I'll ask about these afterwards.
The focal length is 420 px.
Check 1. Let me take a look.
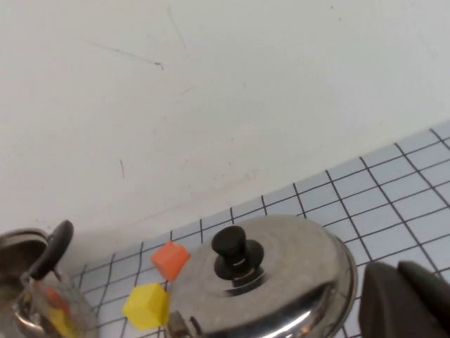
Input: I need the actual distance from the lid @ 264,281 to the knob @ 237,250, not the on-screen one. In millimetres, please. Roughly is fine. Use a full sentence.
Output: distance from the lid @ 264,281 to the knob @ 237,250 is roughly 39 millimetres
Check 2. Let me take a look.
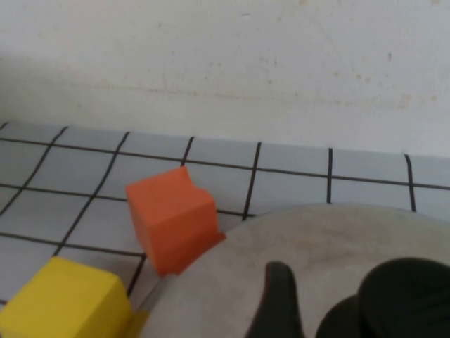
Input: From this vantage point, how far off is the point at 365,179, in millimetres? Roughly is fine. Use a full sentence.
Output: In camera coordinates, the point at 365,179 has a depth of 292 millimetres.
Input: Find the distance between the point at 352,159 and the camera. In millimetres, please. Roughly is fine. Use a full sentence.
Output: Seen from the camera, the point at 352,159 lies at a depth of 308 millimetres.
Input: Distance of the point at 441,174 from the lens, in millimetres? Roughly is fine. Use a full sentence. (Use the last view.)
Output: The point at 441,174 appears at a camera distance of 293 millimetres.
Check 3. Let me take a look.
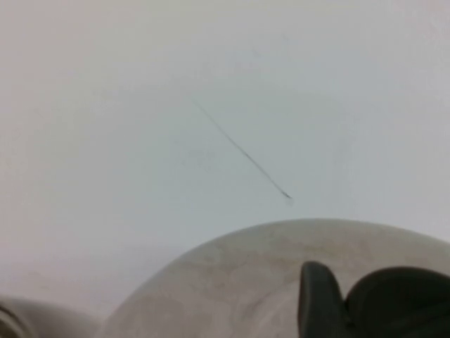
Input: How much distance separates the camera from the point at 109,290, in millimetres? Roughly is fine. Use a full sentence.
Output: In camera coordinates, the point at 109,290 has a depth of 443 millimetres.
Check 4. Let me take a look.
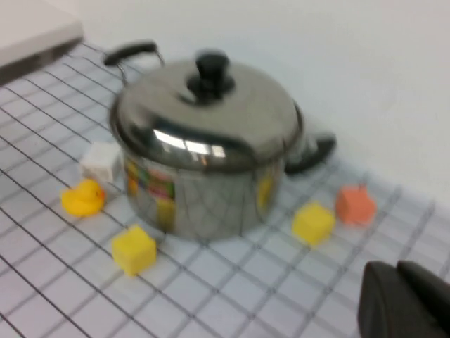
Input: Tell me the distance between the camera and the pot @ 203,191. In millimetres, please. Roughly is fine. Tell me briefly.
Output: The pot @ 203,191 appears at a camera distance of 429 millimetres.
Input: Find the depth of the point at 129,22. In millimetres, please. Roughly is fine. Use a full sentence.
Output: The camera is separated from the point at 129,22 by 772 millimetres.
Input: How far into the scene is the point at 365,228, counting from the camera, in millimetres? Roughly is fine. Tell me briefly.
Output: The depth of the point at 365,228 is 529 millimetres.
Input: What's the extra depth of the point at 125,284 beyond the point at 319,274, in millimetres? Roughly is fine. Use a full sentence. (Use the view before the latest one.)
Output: The distance from the camera to the point at 125,284 exceeds that to the point at 319,274 by 331 millimetres.
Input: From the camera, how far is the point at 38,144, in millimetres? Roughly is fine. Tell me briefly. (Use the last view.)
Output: The point at 38,144 sits 597 millimetres from the camera.
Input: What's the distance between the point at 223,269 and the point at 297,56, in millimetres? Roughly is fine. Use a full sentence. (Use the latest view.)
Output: The point at 223,269 and the point at 297,56 sit about 319 millimetres from each other.
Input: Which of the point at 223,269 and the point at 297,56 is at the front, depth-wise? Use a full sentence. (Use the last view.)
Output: Depth-wise, of the point at 223,269 and the point at 297,56, the nearer is the point at 223,269.
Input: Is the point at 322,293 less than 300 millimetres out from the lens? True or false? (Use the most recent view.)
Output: false
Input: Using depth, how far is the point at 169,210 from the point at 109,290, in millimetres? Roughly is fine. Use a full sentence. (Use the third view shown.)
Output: The direct distance between the point at 169,210 and the point at 109,290 works out to 127 millimetres.
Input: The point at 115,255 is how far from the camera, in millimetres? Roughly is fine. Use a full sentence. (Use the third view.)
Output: The point at 115,255 appears at a camera distance of 419 millimetres.
